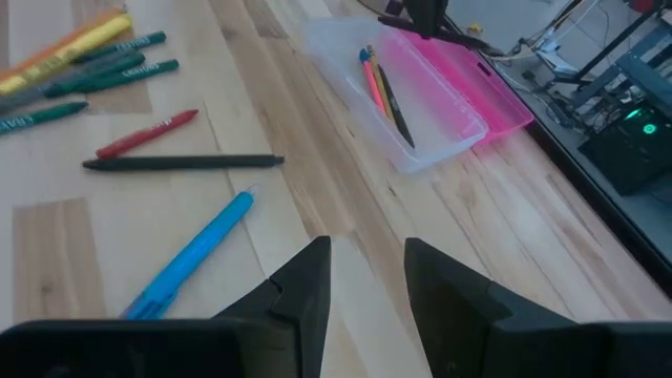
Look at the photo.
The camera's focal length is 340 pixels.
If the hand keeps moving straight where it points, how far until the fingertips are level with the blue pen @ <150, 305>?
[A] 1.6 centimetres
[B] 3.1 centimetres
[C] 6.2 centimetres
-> [C]
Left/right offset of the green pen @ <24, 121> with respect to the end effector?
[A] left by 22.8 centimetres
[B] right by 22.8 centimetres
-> [A]
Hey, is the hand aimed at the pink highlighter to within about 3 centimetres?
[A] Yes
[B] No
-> [B]
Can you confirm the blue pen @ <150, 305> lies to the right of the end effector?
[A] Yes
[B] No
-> [B]
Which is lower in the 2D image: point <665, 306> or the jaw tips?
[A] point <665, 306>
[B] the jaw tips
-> [A]
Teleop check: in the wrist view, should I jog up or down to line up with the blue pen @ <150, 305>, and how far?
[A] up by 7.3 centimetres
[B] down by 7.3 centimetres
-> [B]
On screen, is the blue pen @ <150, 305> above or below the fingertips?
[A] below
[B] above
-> [A]
